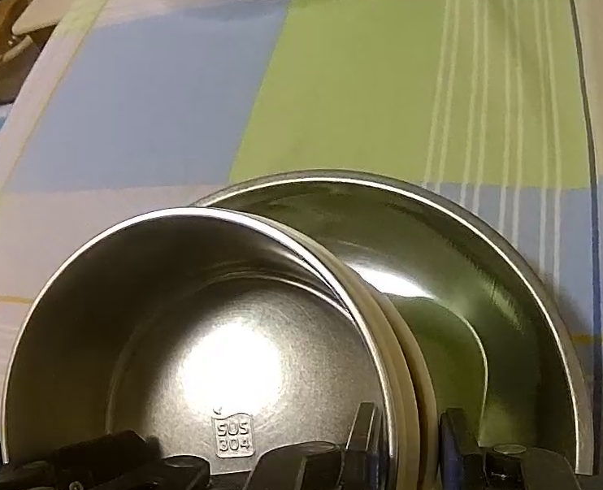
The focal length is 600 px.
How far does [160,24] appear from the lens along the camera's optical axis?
0.40 m

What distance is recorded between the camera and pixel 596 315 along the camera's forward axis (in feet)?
0.69

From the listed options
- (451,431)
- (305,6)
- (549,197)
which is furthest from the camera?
(305,6)

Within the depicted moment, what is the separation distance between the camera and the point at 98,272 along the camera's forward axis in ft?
0.51

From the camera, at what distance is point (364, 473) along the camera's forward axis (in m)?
0.10

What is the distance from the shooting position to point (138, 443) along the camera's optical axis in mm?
162

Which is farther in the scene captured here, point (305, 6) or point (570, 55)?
point (305, 6)

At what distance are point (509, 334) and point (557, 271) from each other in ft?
0.15

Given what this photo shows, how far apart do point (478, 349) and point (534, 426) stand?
0.119ft

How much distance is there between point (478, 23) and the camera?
0.31 m

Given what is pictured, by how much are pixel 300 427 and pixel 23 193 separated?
28.3 centimetres

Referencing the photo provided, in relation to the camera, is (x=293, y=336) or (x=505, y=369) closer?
(x=293, y=336)

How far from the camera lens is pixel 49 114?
1.284 ft

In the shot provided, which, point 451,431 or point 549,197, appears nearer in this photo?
point 451,431

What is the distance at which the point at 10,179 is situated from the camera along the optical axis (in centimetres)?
37.2

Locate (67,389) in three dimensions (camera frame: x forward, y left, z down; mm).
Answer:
(159, 67, 39)

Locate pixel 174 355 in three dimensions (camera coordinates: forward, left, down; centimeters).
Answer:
(17.3, 3.8, 3.1)

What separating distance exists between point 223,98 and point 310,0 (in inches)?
3.42

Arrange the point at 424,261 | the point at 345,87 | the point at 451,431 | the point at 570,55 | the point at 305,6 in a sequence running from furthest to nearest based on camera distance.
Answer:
the point at 305,6
the point at 345,87
the point at 570,55
the point at 424,261
the point at 451,431

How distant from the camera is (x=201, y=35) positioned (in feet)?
1.23

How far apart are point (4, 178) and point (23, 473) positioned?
300mm

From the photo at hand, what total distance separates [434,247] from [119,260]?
115mm

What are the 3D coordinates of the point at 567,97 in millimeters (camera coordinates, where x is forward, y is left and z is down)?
(265, -124, -72)
